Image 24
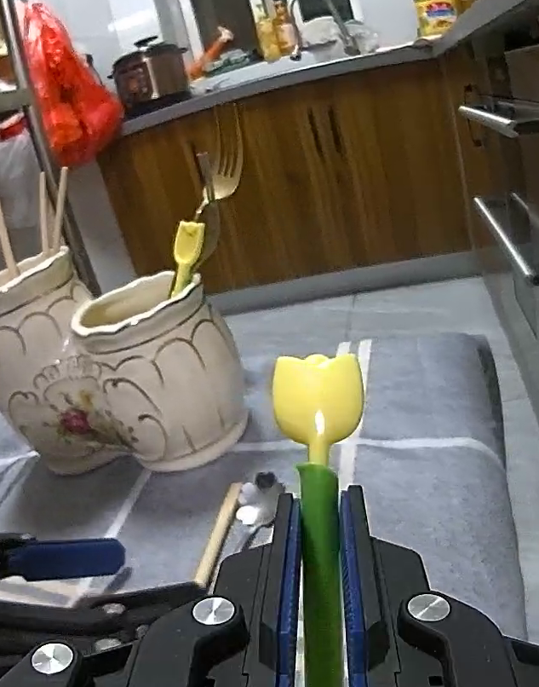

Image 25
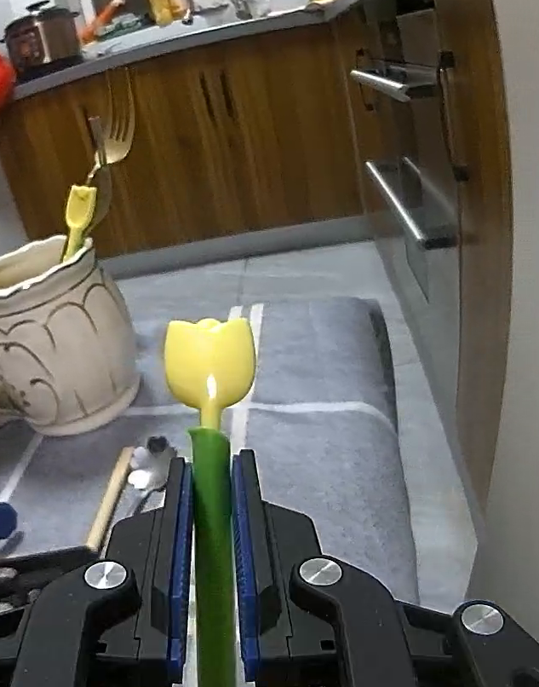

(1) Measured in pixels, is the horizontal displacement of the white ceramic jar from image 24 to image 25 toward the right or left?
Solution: Left.
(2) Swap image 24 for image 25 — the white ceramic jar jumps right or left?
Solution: Left.
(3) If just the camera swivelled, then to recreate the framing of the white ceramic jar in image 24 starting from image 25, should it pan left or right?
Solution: Left.
